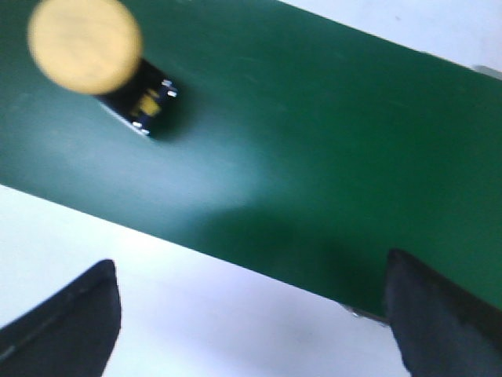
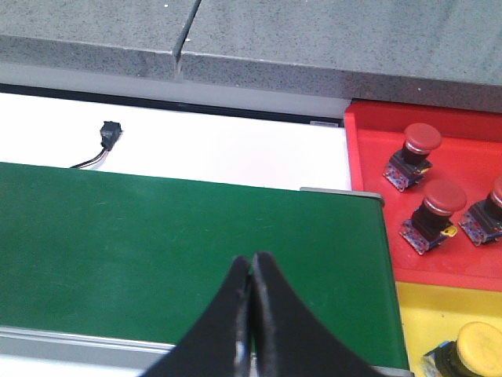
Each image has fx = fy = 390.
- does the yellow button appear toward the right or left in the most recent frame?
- Right
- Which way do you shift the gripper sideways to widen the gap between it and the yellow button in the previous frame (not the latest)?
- Right
